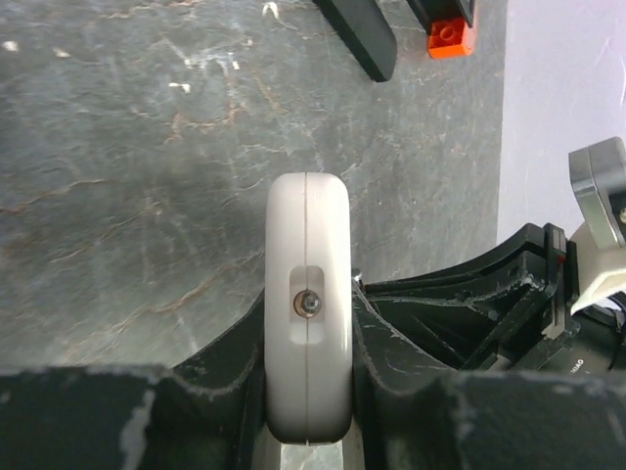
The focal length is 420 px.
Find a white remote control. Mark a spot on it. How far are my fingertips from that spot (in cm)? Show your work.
Where the fingertips would meet: at (312, 289), depth ≈ 14.9 cm
White remote control: at (307, 324), depth ≈ 8.1 cm
Forward = object depth − fingertip depth = 8.1 − 14.9 = -6.8 cm
Right of the fingertips ≈ 0.0 cm
Down from the fingertips ≈ -0.2 cm
Total distance = √(forward² + right² + down²) = √((-6.8)² + 0.0² + (-0.2)²) = 6.8 cm
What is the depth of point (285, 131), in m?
0.221
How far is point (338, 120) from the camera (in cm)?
26.4
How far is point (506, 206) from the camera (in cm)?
73.0
